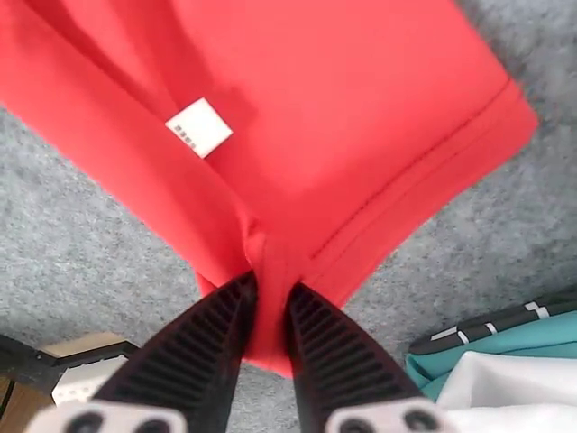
Operator: depth from camera for pixel [71, 289]
Options: 227 mm | 152 mm
Robot: 227 mm
Operator: So how far away from us is pixel [429, 50] in this picture?
Options: 86 mm | 55 mm | 133 mm | 206 mm
Robot: 133 mm
Operator: How far away does pixel [514, 355] sit from the point where this was shot?
Options: 357 mm | 182 mm
Robot: 182 mm
Operator: From the camera, how far is pixel [343, 139]?
Options: 70 mm | 15 mm | 33 mm | 149 mm
Robot: 149 mm
